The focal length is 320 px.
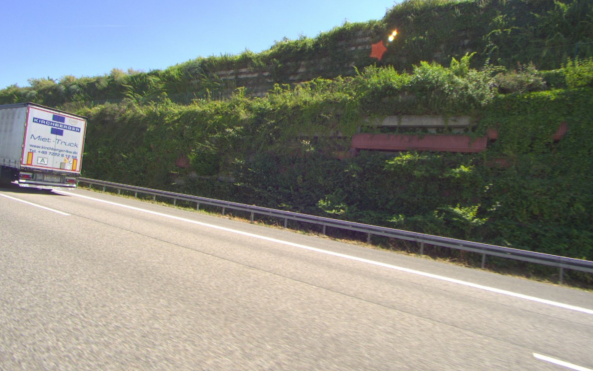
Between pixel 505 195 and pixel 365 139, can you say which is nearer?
pixel 505 195

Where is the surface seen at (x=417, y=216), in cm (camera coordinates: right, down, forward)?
(525, 130, 1391)

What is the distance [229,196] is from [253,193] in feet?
5.04

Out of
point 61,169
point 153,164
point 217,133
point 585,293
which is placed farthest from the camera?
point 153,164

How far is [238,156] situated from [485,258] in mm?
14762

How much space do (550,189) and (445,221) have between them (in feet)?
12.5

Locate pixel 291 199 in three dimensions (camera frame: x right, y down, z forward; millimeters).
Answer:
(-278, 730, 17562)

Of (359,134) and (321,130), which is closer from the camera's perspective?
(359,134)

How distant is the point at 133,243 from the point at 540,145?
14827mm

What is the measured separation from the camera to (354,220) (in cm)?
1467

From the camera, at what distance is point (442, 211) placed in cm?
1419

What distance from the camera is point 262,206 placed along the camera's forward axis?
17.9m

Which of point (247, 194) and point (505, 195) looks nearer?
point (505, 195)

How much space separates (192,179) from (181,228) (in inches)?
490

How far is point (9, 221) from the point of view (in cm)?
778

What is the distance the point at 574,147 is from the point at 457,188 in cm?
426

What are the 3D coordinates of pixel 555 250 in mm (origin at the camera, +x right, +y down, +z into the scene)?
(9248, 2238, 11349)

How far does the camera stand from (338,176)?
16.6 metres

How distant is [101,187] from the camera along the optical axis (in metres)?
26.1

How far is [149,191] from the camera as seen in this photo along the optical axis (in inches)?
780

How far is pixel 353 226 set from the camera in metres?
12.7

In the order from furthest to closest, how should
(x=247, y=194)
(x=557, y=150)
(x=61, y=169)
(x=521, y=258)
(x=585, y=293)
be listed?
1. (x=247, y=194)
2. (x=61, y=169)
3. (x=557, y=150)
4. (x=521, y=258)
5. (x=585, y=293)

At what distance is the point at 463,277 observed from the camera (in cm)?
828
